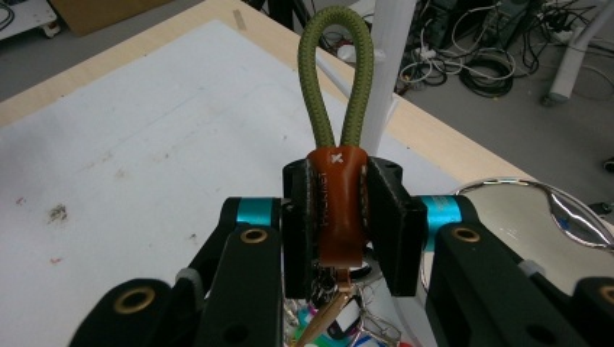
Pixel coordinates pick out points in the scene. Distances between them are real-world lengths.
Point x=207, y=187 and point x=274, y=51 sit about 10.2 inches from each other.
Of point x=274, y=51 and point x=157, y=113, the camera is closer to point x=157, y=113.
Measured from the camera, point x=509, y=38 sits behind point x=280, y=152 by 38.4 inches.
